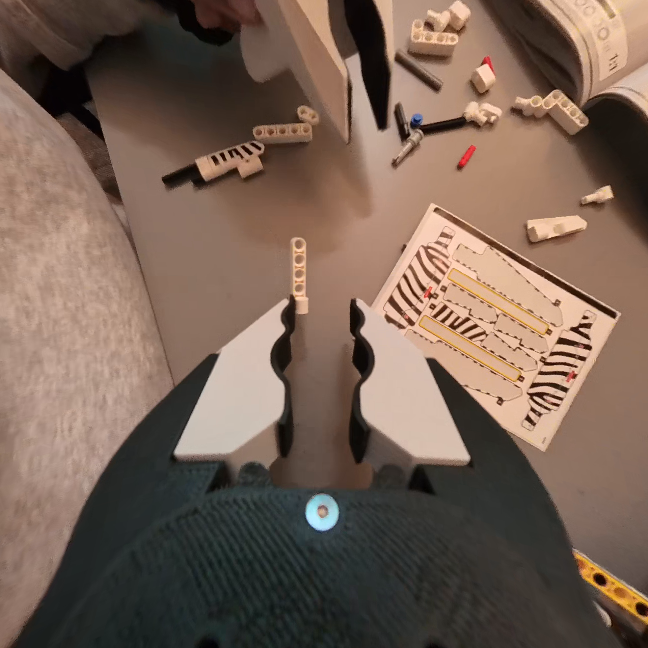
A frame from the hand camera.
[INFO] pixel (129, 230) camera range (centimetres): 20
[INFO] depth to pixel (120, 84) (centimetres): 19
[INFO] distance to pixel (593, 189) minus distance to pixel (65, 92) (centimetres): -3
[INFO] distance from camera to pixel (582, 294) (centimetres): 18
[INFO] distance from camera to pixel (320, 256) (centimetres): 19
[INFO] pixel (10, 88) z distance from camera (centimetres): 16
